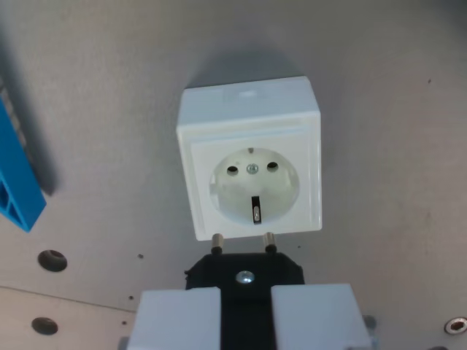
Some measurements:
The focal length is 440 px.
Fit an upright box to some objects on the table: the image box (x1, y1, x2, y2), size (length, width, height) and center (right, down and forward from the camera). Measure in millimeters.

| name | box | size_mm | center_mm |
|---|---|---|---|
| white power socket | [177, 77, 322, 241] | [60, 60, 50] | [9, -10, 215] |

